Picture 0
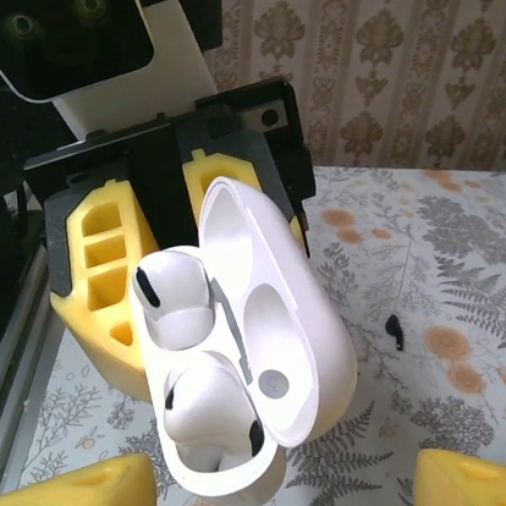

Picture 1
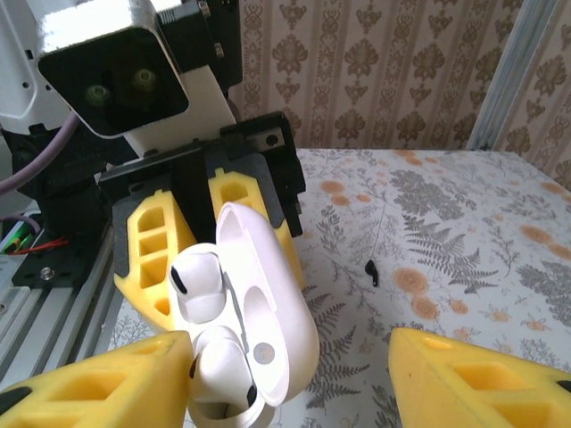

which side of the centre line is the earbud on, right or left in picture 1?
left

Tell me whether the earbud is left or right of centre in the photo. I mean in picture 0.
left

